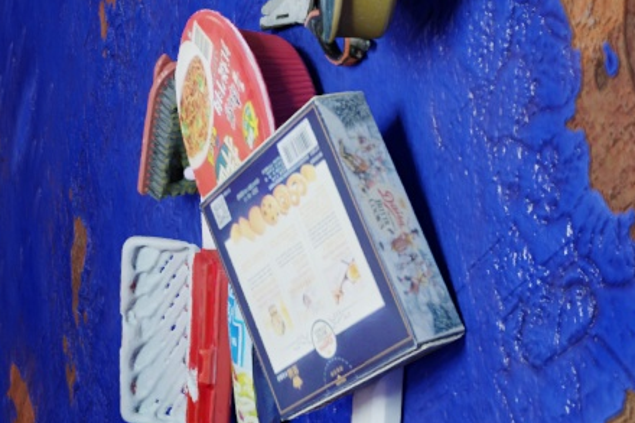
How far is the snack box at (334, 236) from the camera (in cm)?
93.4
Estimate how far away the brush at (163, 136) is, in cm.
135.3
